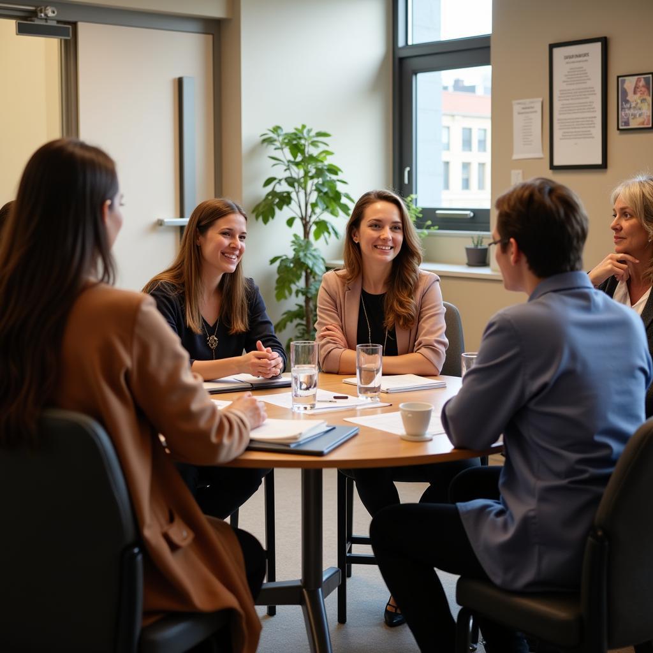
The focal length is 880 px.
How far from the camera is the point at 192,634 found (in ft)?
5.34

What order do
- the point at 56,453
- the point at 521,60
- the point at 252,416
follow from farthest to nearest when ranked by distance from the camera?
the point at 521,60, the point at 252,416, the point at 56,453

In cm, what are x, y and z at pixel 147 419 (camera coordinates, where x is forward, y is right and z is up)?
(163, -33, -17)

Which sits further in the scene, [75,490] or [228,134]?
[228,134]

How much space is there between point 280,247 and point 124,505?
3.56 metres

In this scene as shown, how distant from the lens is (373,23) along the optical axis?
5.29m

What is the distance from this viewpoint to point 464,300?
471 cm

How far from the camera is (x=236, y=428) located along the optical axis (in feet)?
5.90

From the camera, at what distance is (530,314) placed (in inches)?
67.6

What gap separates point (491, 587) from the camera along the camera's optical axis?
1.76 metres

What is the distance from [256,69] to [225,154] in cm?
48

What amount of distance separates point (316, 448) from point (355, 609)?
131cm

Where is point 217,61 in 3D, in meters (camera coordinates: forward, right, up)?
(4.80, -0.60, 1.45)

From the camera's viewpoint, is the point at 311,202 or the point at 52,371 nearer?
the point at 52,371

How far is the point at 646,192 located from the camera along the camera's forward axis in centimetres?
269

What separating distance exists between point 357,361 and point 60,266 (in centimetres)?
98

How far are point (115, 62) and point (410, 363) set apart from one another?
2516mm

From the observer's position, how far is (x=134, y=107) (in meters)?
4.48

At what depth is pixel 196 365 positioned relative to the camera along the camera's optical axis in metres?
2.61

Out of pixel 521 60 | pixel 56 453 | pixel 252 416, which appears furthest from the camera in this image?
pixel 521 60

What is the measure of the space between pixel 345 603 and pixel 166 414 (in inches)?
60.0

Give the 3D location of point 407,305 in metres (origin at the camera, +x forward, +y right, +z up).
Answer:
(2.96, 0.27, 0.07)

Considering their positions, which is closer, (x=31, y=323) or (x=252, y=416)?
(x=31, y=323)
